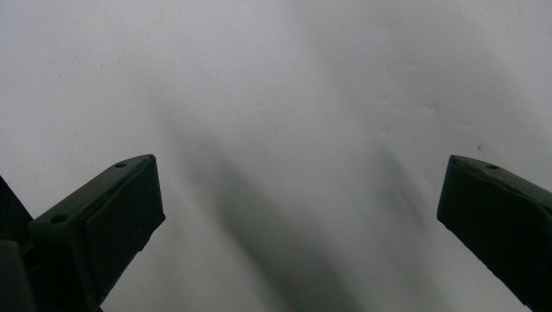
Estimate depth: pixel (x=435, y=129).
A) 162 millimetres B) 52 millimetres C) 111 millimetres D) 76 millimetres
C) 111 millimetres
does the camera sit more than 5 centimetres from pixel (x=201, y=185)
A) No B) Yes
B) Yes
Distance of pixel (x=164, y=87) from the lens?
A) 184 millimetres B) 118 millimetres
B) 118 millimetres
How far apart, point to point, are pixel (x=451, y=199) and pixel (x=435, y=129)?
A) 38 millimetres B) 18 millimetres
A) 38 millimetres
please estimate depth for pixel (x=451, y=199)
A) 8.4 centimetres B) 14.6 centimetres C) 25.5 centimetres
A) 8.4 centimetres
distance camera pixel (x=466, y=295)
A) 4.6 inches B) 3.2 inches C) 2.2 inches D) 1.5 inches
A) 4.6 inches
